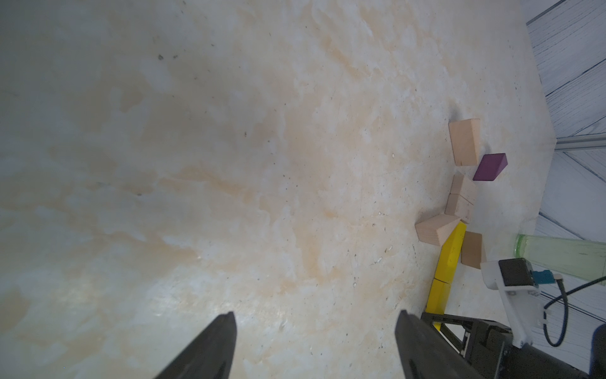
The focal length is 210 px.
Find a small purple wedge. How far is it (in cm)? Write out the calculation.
Pixel: (490, 166)
Opposite edges: (485, 181), (498, 153)
Size in the image = √((498 − 485)² + (181 − 153)²) = 31 px
True size ≈ 5.3 cm
Depth = focal length × true size ÷ size in the image = 210 × 5.3 ÷ 31 = 35.9 cm
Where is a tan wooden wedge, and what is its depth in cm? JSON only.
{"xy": [434, 230], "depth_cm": 26.2}
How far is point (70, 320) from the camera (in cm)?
11.3
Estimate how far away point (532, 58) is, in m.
0.47
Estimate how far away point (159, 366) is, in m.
0.14
